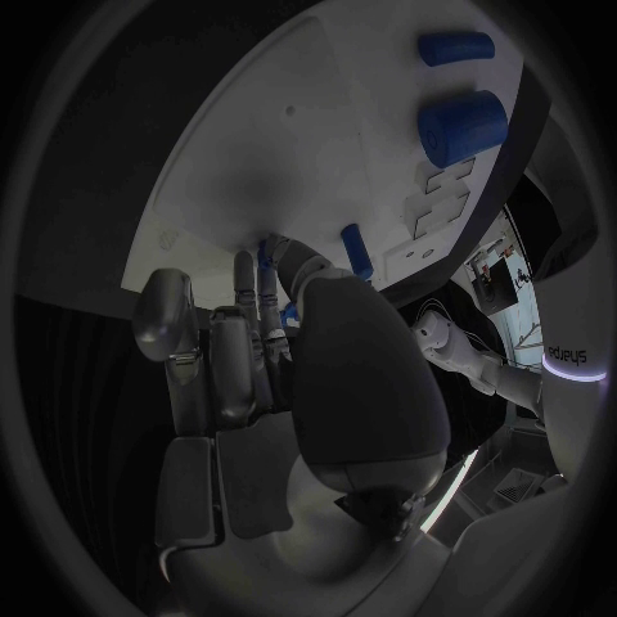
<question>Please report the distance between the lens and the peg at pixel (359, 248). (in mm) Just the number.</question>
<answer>129</answer>
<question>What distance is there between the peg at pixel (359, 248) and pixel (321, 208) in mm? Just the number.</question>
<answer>40</answer>
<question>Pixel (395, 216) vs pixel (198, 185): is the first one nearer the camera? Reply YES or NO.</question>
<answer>NO</answer>
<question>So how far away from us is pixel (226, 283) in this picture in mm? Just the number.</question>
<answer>170</answer>
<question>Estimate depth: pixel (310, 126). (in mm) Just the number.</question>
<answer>63</answer>
